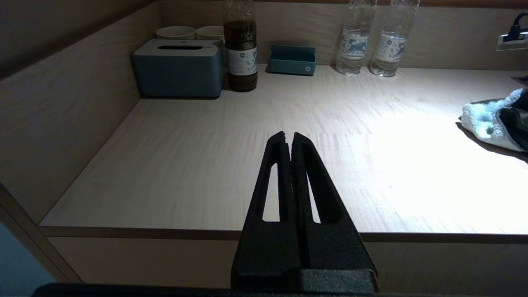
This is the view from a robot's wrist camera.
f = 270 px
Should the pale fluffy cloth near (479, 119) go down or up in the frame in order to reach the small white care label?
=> up
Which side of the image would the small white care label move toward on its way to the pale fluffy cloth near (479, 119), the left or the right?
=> right
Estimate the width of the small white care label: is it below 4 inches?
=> yes
